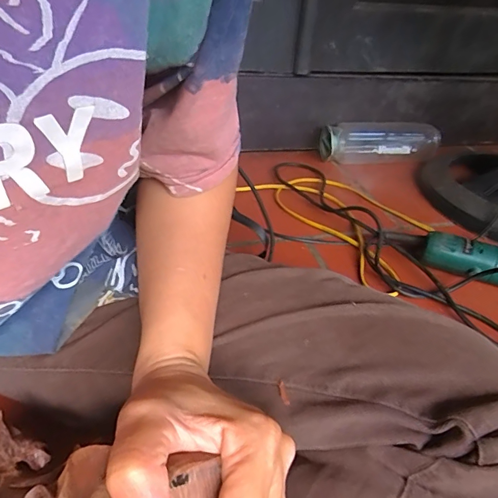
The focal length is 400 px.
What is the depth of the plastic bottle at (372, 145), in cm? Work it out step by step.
Edges: (319, 143), (440, 143)
Actual size ~ 27.1 cm
Apparent size = 440 - 319 = 121 px
Depth = focal length * actual size / apparent size = 400 * 27.1 / 121 = 89.6 cm
